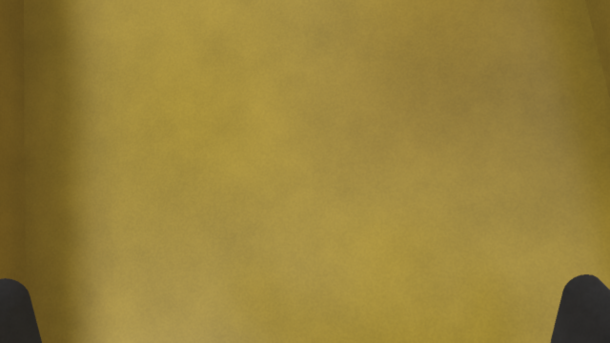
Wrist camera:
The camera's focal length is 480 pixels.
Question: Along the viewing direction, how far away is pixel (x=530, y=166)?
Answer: About 15.2 cm from the camera.

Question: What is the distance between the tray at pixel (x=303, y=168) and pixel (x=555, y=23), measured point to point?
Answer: ~9.6 cm

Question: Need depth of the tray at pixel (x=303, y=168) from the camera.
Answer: Its depth is about 16.5 cm.

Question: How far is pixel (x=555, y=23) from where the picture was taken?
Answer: Approximately 15.8 cm.

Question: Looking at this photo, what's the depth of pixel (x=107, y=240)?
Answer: It's roughly 17.3 cm from the lens.

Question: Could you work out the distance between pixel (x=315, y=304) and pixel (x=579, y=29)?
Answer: About 12.4 cm apart.

